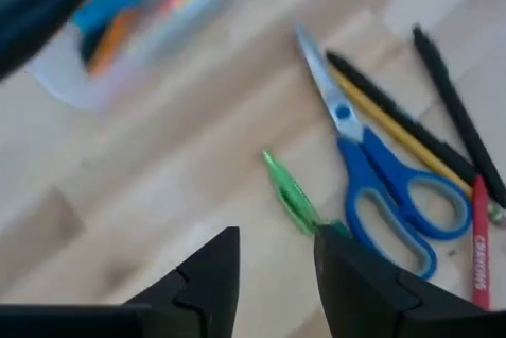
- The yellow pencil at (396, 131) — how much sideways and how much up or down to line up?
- 9 cm right, then 1 cm up
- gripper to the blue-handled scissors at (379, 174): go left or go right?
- right
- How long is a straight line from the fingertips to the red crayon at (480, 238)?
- around 17 cm
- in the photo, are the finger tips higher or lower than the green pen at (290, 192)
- lower
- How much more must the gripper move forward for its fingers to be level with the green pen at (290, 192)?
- around 11 cm
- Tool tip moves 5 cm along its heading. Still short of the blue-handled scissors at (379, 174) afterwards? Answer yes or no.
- yes
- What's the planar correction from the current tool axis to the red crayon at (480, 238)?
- 14 cm right, then 5 cm down
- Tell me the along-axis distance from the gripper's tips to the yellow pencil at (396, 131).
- around 14 cm
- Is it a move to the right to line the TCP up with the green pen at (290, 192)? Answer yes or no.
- yes
